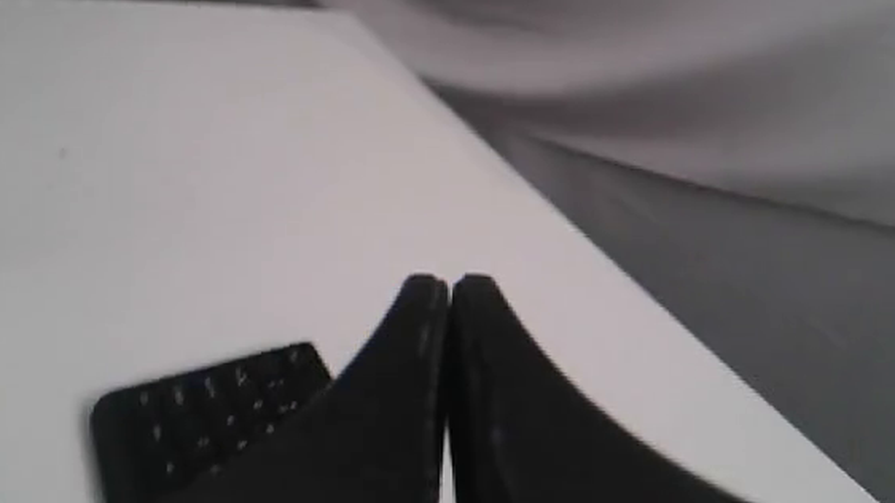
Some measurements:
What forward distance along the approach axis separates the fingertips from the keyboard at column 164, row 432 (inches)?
Around 10.4 in.
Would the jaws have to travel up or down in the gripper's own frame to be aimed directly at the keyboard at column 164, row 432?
Down.
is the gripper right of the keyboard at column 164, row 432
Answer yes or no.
Yes.
